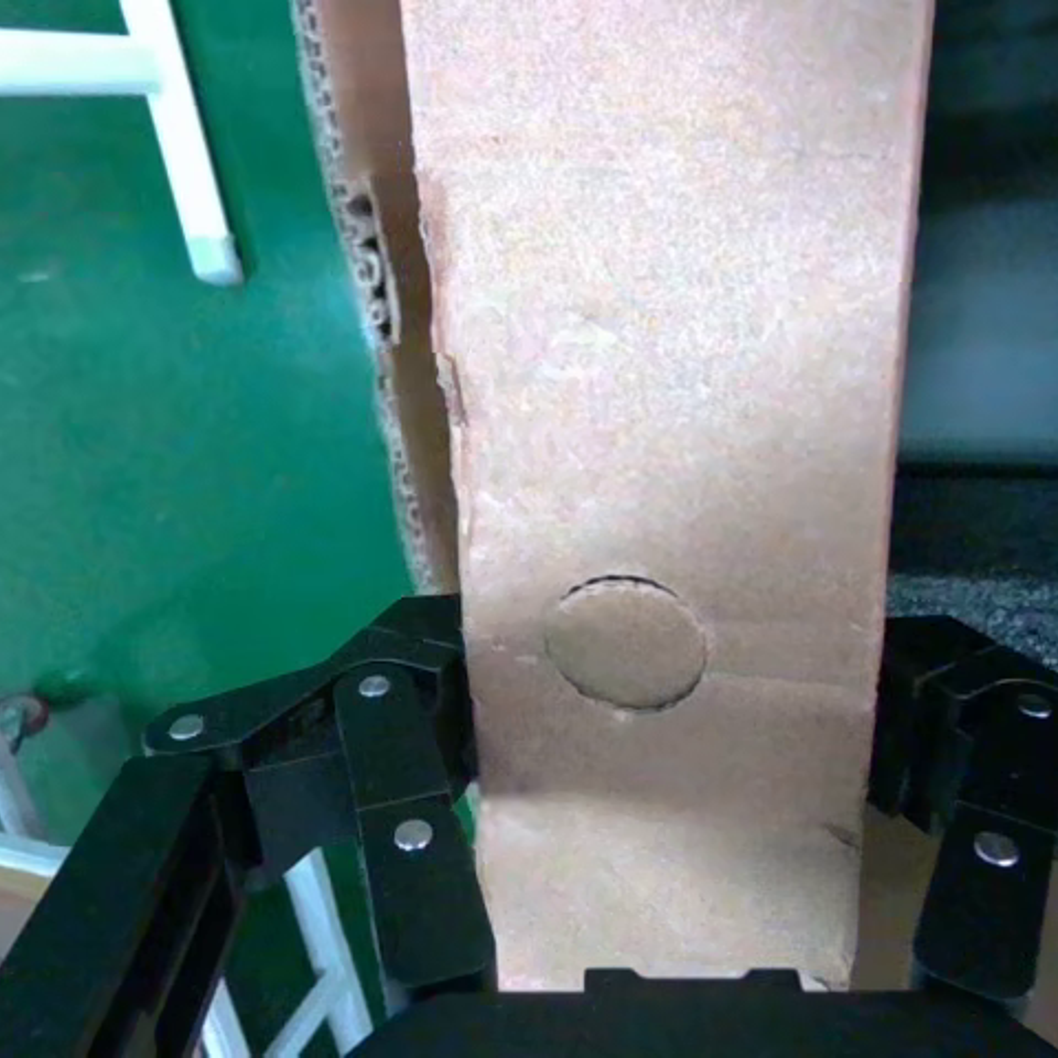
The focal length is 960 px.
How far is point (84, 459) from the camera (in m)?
1.263
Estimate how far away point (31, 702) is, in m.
1.597
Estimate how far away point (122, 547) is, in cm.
132.8
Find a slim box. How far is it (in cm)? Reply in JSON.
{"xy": [664, 331], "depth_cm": 11.4}
